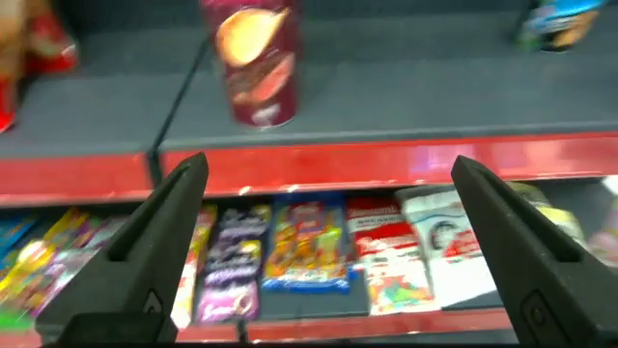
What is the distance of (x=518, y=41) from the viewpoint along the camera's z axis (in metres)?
0.395

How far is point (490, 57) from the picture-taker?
372 mm

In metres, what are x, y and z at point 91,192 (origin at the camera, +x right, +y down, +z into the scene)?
(-0.200, 0.012, 0.290)

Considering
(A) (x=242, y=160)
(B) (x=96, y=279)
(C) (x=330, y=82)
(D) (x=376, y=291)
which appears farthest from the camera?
(D) (x=376, y=291)

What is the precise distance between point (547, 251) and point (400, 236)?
0.561 m

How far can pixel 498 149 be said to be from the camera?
27.1 cm

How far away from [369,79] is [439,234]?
0.403 meters

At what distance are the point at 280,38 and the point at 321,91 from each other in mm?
100

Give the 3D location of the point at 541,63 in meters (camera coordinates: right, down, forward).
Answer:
(0.266, -0.132, 0.357)

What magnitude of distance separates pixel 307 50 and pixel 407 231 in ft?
1.333

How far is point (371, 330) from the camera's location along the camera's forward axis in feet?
1.889

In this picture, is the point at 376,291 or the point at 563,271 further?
the point at 376,291

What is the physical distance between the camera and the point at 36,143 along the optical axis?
0.952 feet

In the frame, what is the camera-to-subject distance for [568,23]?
0.348 m

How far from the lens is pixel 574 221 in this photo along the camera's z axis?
0.670 metres

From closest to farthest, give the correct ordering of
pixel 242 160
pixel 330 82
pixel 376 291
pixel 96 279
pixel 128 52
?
1. pixel 96 279
2. pixel 242 160
3. pixel 330 82
4. pixel 128 52
5. pixel 376 291

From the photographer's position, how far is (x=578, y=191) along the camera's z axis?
2.468 feet

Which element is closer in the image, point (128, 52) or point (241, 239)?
point (128, 52)

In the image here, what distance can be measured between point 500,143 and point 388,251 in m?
0.379

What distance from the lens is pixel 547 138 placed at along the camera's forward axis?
27.0cm

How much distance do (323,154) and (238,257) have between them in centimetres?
43.9

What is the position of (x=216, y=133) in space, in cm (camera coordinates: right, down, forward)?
(-8.1, -4.1, 28.3)

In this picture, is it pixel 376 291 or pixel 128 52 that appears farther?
pixel 376 291
